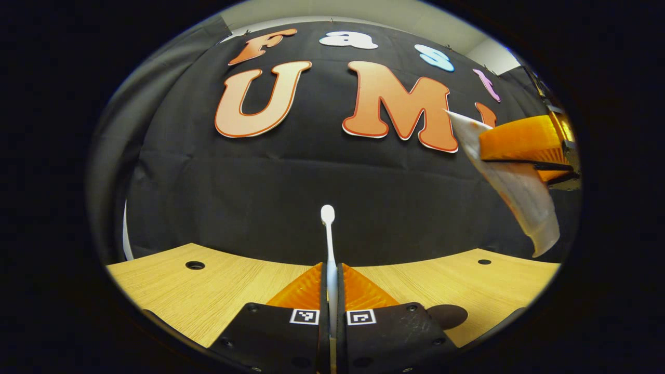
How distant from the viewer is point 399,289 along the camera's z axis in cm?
30.7

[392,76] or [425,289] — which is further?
[392,76]

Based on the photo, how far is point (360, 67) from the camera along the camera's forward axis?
0.403m

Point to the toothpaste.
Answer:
(514, 182)

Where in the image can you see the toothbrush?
[329,244]

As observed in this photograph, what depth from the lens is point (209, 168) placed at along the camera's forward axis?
0.400 m

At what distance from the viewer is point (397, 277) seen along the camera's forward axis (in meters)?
0.368

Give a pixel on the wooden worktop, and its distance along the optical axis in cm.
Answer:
[218,291], 22.3 cm

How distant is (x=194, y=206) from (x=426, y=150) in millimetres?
754

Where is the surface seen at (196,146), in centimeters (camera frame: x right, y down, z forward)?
(-44.5, -16.4, 39.0)

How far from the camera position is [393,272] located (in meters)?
0.402

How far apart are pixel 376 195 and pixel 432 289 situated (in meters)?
0.328

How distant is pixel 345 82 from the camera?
41.5 centimetres

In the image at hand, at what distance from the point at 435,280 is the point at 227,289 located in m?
0.508

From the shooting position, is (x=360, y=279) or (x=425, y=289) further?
(x=425, y=289)

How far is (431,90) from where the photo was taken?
410 millimetres

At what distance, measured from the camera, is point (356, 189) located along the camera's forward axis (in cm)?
43.2

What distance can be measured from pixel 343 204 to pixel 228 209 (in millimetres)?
330

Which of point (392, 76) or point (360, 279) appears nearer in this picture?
point (360, 279)

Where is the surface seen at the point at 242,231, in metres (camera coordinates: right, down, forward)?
(-0.257, 0.136, 0.417)
